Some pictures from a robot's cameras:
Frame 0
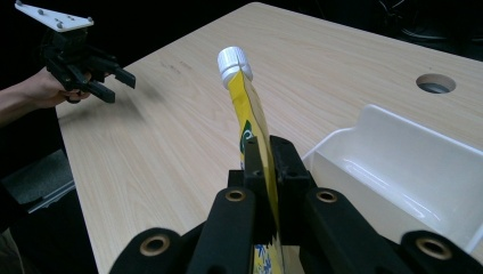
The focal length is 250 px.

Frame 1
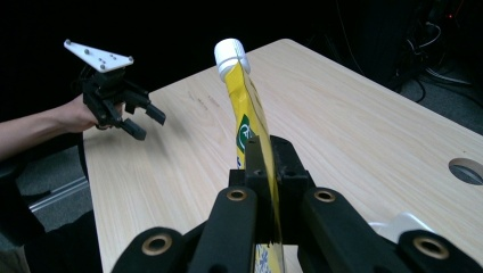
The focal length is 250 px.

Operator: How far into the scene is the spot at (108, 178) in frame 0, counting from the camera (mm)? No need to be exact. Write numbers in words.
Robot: Three hundred seventy-nine millimetres.
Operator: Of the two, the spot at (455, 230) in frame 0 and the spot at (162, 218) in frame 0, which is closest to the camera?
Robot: The spot at (455, 230) in frame 0.
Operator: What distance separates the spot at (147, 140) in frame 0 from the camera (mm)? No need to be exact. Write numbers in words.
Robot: Four hundred nineteen millimetres.
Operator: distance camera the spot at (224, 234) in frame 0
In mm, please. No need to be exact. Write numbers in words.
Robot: Fifty-five millimetres.
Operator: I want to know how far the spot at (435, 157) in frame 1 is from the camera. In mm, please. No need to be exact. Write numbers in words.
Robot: Three hundred eighty-seven millimetres.
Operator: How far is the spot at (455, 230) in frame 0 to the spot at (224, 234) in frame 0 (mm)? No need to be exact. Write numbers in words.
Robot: Two hundred sixty-three millimetres.
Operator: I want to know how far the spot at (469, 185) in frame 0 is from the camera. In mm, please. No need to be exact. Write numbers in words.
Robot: Two hundred two millimetres.
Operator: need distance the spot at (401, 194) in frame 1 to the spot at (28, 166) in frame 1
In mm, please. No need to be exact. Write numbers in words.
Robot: One thousand eight hundred thirty millimetres.
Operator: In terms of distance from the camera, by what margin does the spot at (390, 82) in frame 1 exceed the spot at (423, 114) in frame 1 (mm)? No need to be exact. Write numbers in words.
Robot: Nine hundred seventy-eight millimetres.
